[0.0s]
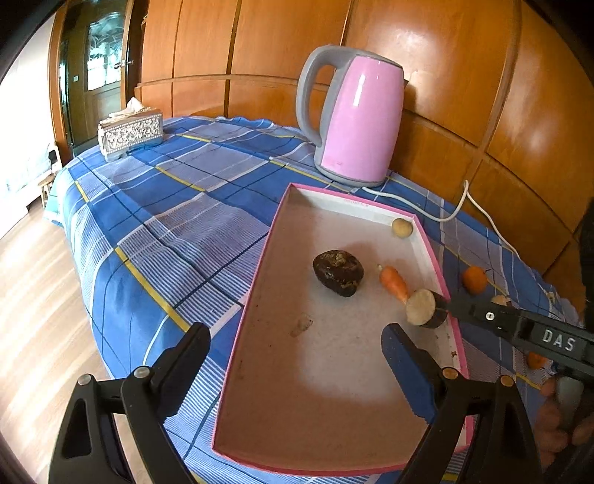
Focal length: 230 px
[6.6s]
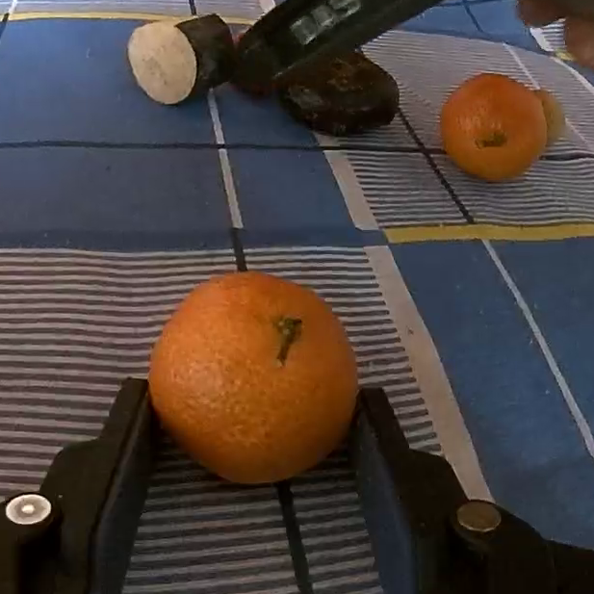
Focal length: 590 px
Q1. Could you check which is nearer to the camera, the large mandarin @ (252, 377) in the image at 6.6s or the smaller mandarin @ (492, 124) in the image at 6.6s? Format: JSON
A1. {"result": "large mandarin"}

